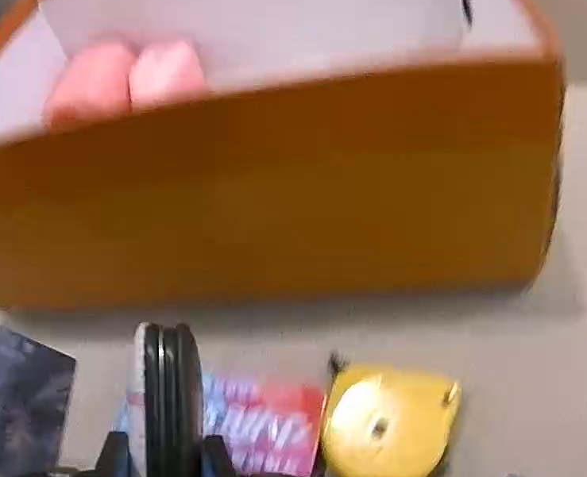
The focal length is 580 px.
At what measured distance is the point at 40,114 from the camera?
40.3 centimetres

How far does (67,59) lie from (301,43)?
0.597 feet

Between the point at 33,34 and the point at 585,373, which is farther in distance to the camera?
the point at 33,34

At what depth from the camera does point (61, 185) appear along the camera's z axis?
0.879ft

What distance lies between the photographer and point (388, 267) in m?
0.301

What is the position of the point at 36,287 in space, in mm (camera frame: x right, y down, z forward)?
(-149, 27, 331)

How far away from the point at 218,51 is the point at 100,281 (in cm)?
20.6

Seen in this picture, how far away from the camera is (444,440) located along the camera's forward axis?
0.778 feet

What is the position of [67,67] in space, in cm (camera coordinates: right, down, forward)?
(-17.1, -13.8, 43.9)

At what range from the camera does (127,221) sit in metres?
0.286

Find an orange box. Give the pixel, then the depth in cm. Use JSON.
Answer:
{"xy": [257, 193], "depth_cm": 27.0}

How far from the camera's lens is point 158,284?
1.059 ft

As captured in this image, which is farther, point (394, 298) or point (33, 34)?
point (33, 34)

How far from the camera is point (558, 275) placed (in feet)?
1.012

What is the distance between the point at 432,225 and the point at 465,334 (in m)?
0.065

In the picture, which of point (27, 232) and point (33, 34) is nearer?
point (27, 232)

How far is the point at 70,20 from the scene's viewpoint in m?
0.415

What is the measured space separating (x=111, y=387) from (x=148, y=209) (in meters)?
0.115
